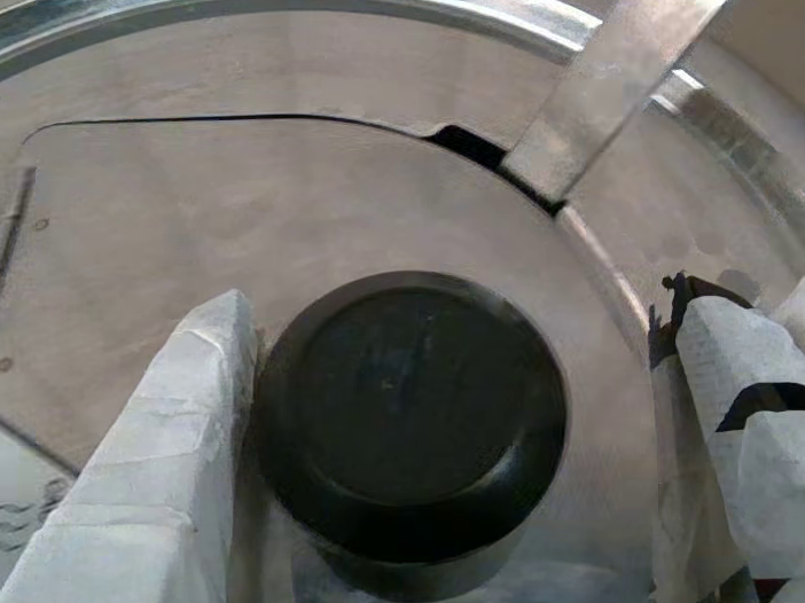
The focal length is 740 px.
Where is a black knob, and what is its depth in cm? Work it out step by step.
Pixel: (411, 402)
Edges: (285, 330), (526, 519)
Size in pixels = √((526 - 285)² + (519 - 330)²) = 306 px
Actual size ≈ 4.4 cm
Depth = focal length × actual size / size in pixels = 740 × 4.4 / 306 = 10.6 cm
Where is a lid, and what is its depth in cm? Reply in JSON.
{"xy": [127, 197], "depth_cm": 15.7}
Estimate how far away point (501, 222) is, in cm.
15.1
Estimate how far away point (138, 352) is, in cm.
14.2
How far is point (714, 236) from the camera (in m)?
0.146
